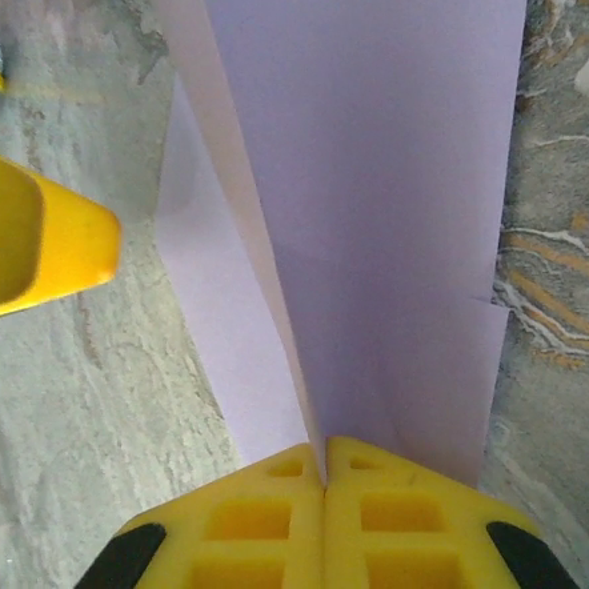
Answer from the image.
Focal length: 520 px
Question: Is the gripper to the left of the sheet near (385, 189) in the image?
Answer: yes

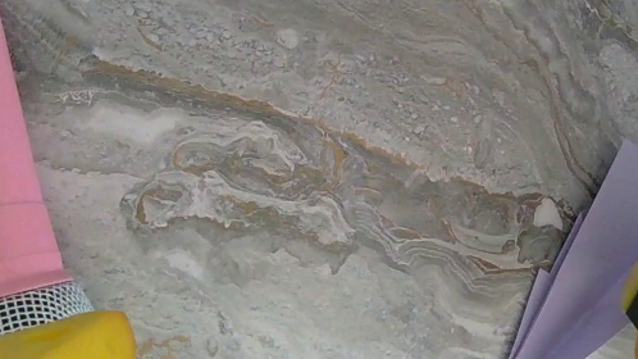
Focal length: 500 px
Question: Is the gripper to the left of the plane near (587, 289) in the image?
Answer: yes

